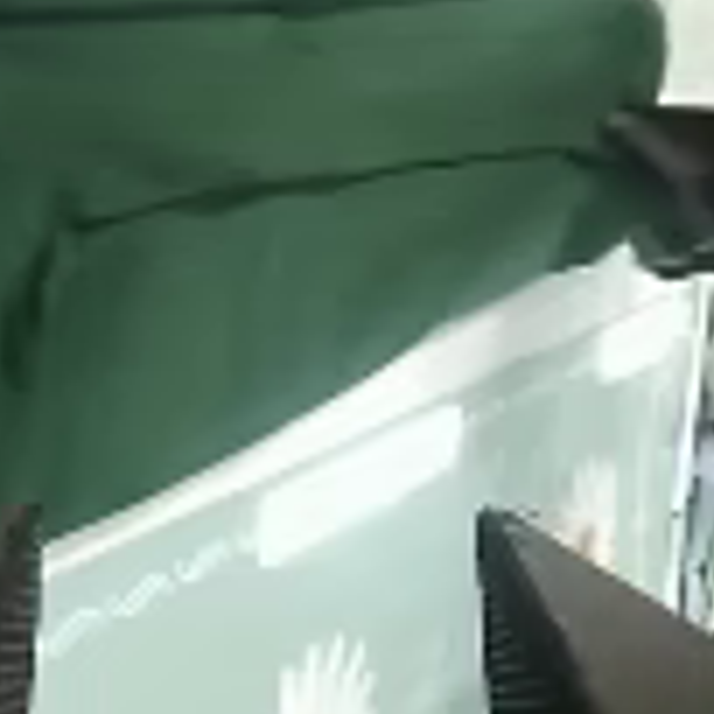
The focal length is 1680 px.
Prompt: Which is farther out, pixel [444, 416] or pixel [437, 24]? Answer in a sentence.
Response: Of pixel [444, 416] and pixel [437, 24], the more distant from the viewpoint is pixel [444, 416].

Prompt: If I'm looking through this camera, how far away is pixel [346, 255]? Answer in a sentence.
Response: The camera is separated from pixel [346, 255] by 0.50 metres.

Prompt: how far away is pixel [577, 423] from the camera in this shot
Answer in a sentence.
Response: From the lens, pixel [577, 423] is about 0.78 metres away.

